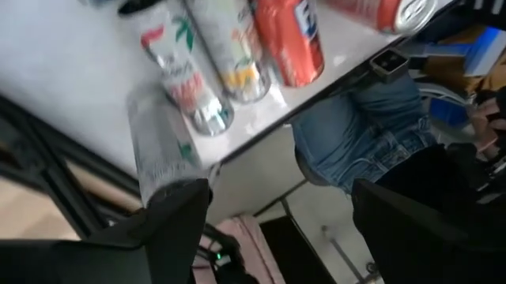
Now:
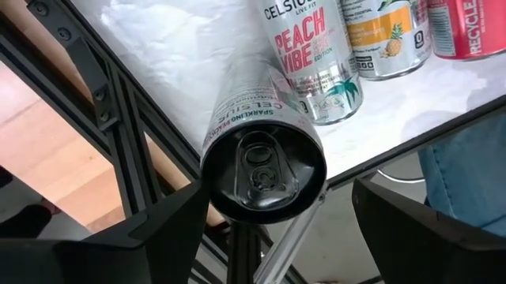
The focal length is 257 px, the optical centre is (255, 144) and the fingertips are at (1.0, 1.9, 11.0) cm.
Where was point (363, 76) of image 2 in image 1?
[232, 100]
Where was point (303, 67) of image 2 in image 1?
[191, 105]
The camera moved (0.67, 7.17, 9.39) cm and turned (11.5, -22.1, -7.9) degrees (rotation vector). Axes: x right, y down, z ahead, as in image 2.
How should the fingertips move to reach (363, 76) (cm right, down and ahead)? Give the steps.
In image 1: (232, 100)
Lens distortion: small
Without the rotation = (232, 100) rotated by (-11.5, 22.1, 7.9) degrees = (336, 156)
Shift in y = 156 − 76 = 80 px
Pixels from centre = 156 − 144 = 12 px
Depth = (focal length × move down − pixels from centre × move ahead) / shift = (257 × 7.17 − 12 × 9.39) / 80 = (1842.69 − 112.68) / 80 = 1730.01 / 80 = 21.6 cm
Right of the camera = (x − centre x) × depth / focal length = (363 − 255) × 21.6 / 257 = 9.1 cm
Down from the camera = (y − centre y) × depth / focal length = (76 − 144) × 21.6 / 257 = -5.7 cm
From the fingertips = (right, down, depth) − fingertips = (9.1, -5.7, 21.6) − (1.0, 1.9, 11.0) = (8.1, -7.6, 10.6) cm
Is that point where the fingertips would close? no
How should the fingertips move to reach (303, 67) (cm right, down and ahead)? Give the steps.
In image 1: (191, 105)
Lens distortion: small
Without the rotation = (191, 105) rotated by (-11.5, 22.1, 7.9) degrees = (294, 156)
Shift in y = 156 − 67 = 89 px
Pixels from centre = 156 − 144 = 12 px
Depth = (focal length × move down − pixels from centre × move ahead) / shift = (257 × 7.17 − 12 × 9.39) / 89 = (1842.69 − 112.68) / 89 = 1730.01 / 89 = 19.4 cm
Right of the camera = (x − centre x) × depth / focal length = (303 − 255) × 19.4 / 257 = 3.6 cm
Down from the camera = (y − centre y) × depth / focal length = (67 − 144) × 19.4 / 257 = -5.8 cm
From the fingertips = (right, down, depth) − fingertips = (3.6, -5.8, 19.4) − (1.0, 1.9, 11.0) = (2.6, -7.7, 8.4) cm
Is that point where the fingertips would close? no
